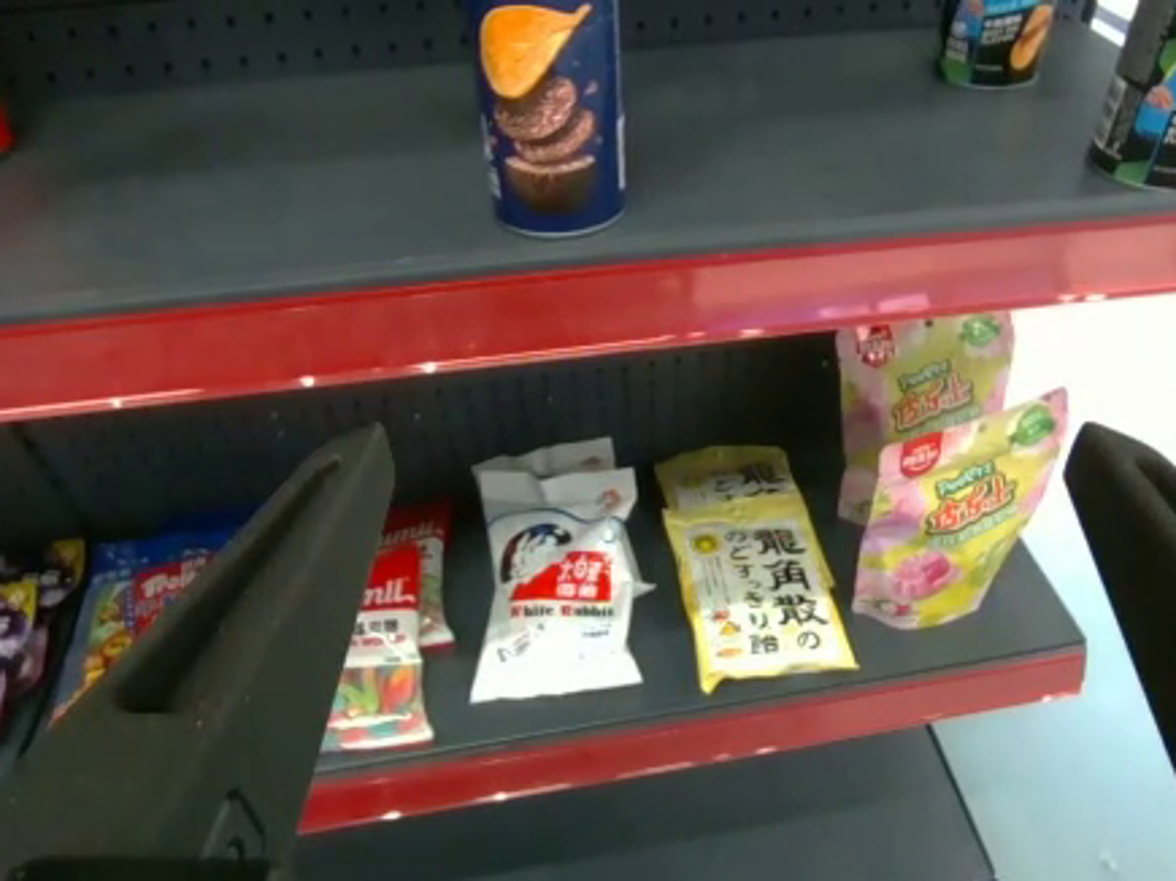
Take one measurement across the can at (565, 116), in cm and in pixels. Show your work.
Actual size ≈ 6.1 cm
Opposite edges: (482, 121), (620, 113)
Size in the image = √((620 - 482)² + (121 - 113)²) = 138 px
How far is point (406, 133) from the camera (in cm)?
52.5
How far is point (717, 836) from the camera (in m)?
1.060
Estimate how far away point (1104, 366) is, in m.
1.968
